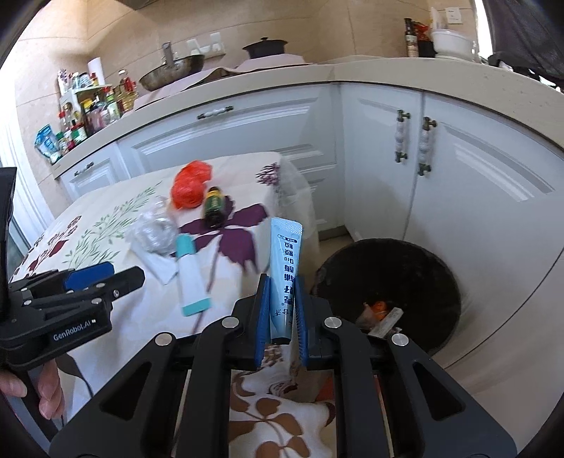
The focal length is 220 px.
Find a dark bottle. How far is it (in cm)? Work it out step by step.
Position in the image: (214, 202)
Opposite edges: (203, 208), (225, 207)
Size in the image = sqrt((225 - 203)^2 + (208 - 207)^2) = 22 px
Physical size: about 2.3 cm
Distance from the camera = focal length * physical size / size in the image = 220 * 2.3 / 22 = 23.0 cm
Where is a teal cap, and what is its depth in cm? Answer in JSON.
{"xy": [185, 242], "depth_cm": 19.4}
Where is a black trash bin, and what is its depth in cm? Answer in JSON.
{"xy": [396, 272], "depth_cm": 42.2}
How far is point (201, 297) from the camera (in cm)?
15.3
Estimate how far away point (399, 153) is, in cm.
39.4
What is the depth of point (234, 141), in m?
0.67
